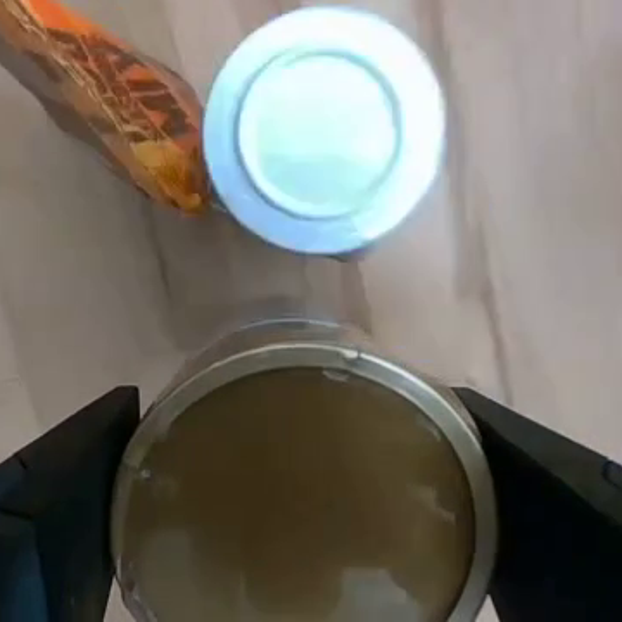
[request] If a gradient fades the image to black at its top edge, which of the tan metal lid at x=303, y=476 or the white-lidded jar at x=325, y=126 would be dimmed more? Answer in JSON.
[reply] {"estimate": "the white-lidded jar"}
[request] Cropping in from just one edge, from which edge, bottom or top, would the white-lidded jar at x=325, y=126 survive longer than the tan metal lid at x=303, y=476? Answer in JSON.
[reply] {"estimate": "bottom"}
